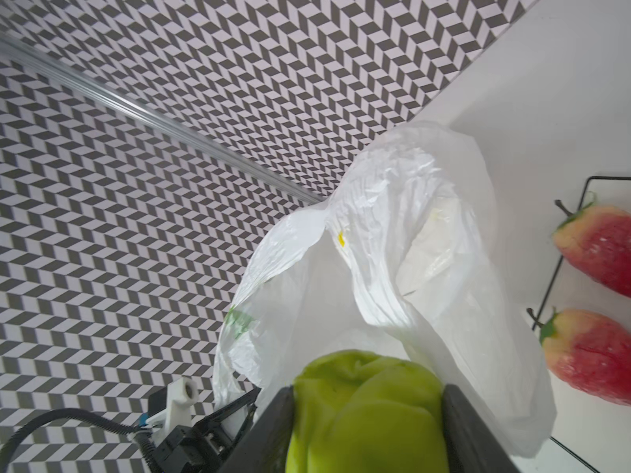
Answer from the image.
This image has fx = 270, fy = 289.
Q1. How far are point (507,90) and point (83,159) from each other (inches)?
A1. 33.4

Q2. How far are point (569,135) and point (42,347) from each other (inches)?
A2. 35.3

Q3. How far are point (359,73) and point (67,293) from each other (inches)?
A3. 28.9

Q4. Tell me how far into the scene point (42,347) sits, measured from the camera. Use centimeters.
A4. 56.8

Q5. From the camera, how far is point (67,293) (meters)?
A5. 0.603

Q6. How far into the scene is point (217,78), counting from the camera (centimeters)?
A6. 61.4

